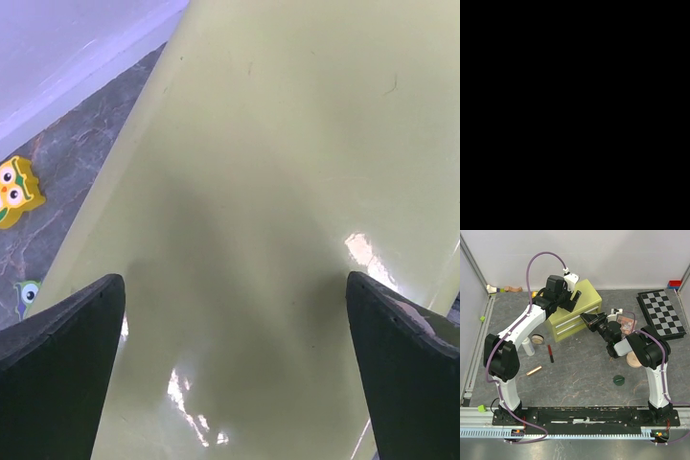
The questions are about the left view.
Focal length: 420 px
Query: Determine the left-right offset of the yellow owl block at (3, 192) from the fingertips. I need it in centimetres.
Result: 21.9 cm left
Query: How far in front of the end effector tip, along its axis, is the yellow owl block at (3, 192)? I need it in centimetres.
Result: 19.5 cm
